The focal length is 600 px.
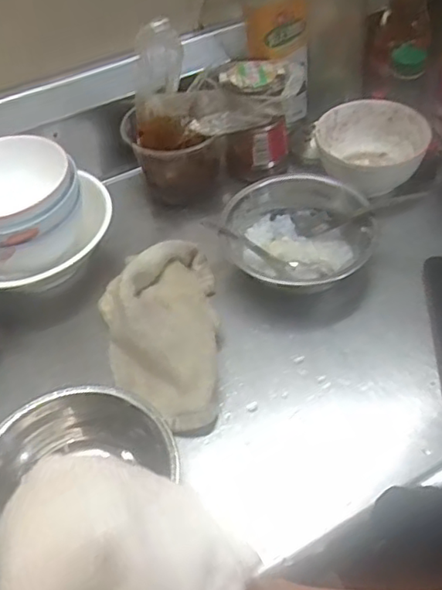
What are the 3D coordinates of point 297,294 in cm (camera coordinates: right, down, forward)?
(7.5, -0.1, 58.8)

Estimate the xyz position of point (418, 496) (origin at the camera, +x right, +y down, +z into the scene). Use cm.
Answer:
(14.2, 14.4, 42.7)

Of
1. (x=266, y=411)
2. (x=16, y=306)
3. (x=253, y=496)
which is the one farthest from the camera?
(x=16, y=306)

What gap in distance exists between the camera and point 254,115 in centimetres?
60.9

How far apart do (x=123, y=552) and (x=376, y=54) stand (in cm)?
68.3

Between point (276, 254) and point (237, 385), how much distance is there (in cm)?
14.4

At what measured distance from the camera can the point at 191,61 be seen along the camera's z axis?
70.8 centimetres

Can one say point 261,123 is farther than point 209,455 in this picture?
Yes

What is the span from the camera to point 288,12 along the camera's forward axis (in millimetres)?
622

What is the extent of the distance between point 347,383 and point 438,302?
0.137m

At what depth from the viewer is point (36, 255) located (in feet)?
1.996

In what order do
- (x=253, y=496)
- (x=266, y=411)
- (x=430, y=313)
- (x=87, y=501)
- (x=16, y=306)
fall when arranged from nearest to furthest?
(x=87, y=501), (x=253, y=496), (x=266, y=411), (x=430, y=313), (x=16, y=306)

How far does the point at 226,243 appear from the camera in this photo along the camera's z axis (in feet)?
1.883

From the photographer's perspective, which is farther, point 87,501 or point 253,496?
point 253,496

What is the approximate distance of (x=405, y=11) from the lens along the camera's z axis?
681mm

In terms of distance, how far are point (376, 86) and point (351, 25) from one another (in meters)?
0.099

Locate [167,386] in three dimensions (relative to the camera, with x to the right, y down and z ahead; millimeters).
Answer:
(-45, 77, 508)

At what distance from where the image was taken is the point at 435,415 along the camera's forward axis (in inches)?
19.01

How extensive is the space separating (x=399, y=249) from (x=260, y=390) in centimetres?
23.8

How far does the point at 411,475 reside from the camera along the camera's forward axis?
45.6cm

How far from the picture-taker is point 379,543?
1.381ft

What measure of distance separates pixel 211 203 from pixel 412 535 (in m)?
0.425

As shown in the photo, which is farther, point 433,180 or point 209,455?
point 433,180
